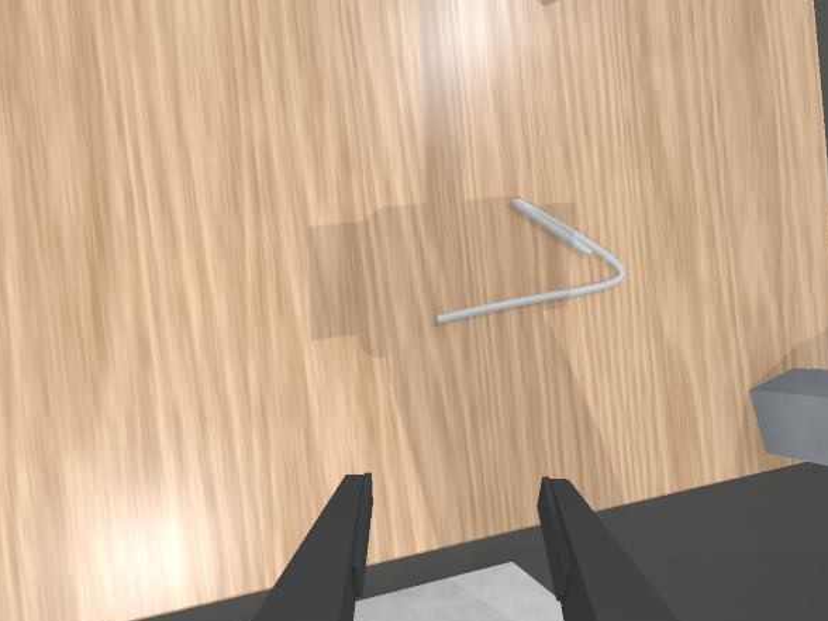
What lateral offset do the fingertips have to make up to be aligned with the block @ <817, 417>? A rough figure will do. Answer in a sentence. The arm's lateral step to align the jaws with the block @ <817, 417> is 25 cm to the right.
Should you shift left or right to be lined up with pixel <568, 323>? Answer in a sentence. Pixel <568, 323> is positioned to the gripper's right.
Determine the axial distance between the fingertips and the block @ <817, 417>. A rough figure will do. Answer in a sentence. In the pointing direction, the distance still to close between the jaws and the block @ <817, 417> is 18 cm.
